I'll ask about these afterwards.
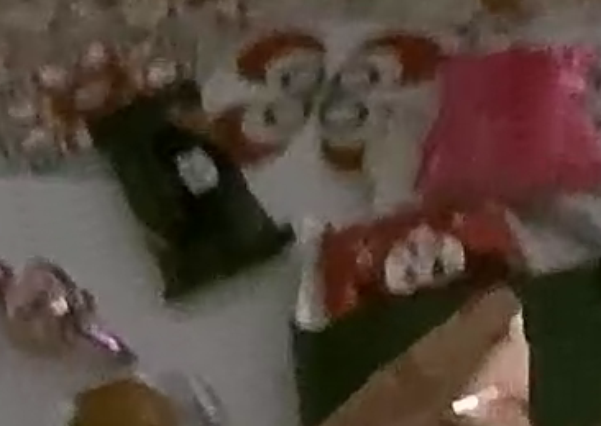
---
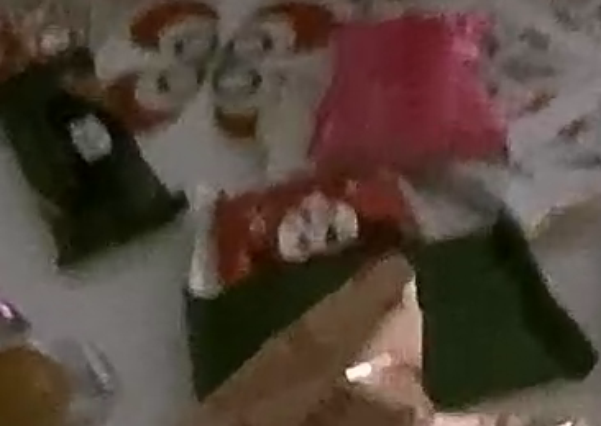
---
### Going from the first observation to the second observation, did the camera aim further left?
No

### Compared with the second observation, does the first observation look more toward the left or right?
Left

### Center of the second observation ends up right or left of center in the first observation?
Right

